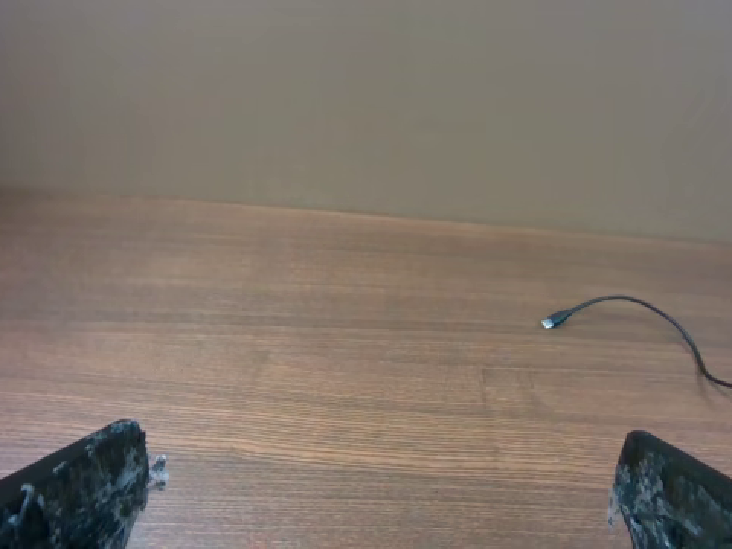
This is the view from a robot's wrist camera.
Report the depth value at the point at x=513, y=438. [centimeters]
Looks like 32 cm.
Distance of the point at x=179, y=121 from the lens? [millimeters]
Approximately 583 mm.
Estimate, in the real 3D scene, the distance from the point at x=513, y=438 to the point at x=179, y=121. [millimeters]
It comes to 499 mm.
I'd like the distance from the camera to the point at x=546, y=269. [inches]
Approximately 20 in.
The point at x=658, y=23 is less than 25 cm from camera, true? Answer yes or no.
no
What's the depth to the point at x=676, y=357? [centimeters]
40 cm.
